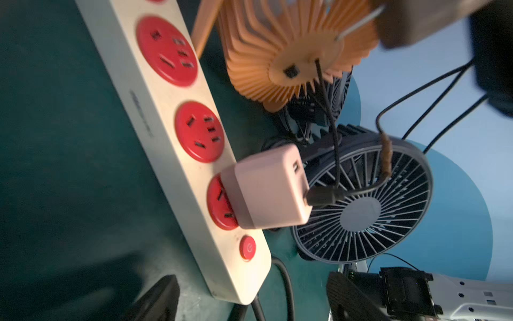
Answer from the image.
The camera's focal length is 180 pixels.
If I put my fingers on the right side of the orange desk fan, from the camera's view, are they between the orange desk fan and the white power strip? Format: JSON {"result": "no"}
Scanning sideways across the image, starting from which edge, right or left, would the white power strip turn up sooner? Format: JSON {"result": "left"}
Treating the image as a 2D array with row 0 at the bottom, is the orange desk fan in a lower-numbered row than the white power strip? Format: JSON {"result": "no"}
